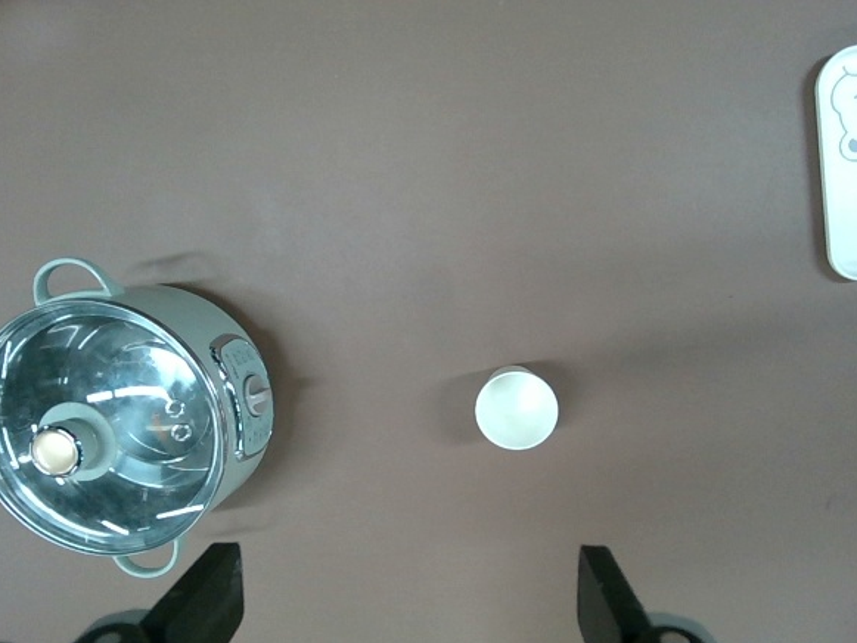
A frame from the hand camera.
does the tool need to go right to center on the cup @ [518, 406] Yes.
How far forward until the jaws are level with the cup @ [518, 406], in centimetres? 37.5
